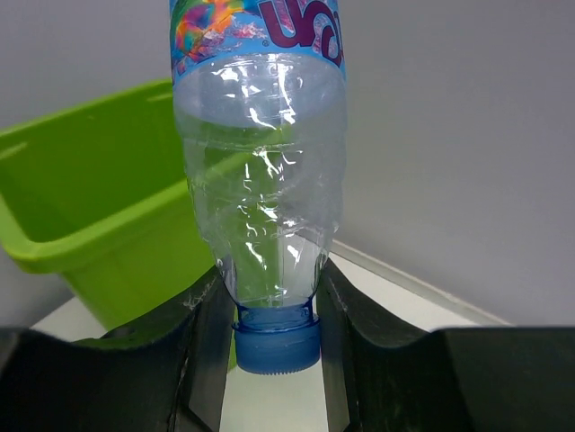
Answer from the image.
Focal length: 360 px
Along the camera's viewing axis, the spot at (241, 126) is 0.105 metres out.
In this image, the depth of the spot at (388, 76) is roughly 0.507 metres.
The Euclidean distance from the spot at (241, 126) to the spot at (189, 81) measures 0.021 metres.
